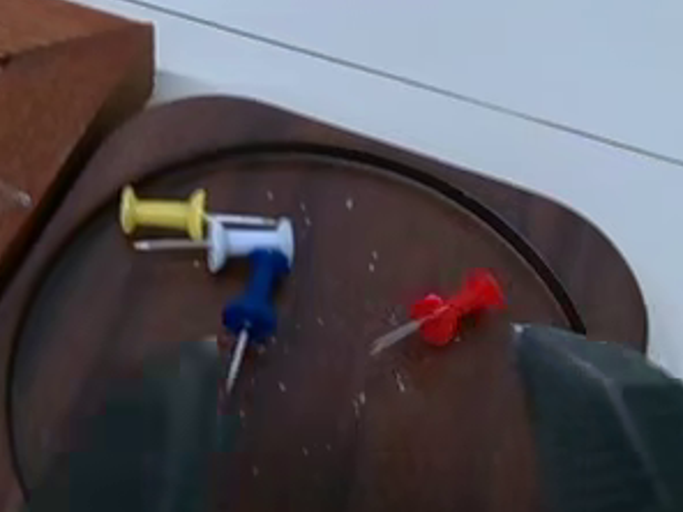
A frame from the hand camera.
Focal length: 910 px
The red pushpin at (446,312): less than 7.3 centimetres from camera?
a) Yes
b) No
b
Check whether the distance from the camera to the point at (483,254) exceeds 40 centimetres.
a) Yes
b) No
b
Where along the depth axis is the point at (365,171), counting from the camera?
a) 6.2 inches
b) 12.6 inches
a
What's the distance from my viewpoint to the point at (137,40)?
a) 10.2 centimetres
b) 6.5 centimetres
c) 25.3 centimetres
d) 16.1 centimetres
d
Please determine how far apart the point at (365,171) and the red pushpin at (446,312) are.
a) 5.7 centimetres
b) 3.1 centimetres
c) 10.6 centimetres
b
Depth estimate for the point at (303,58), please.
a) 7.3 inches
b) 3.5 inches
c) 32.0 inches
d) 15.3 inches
a
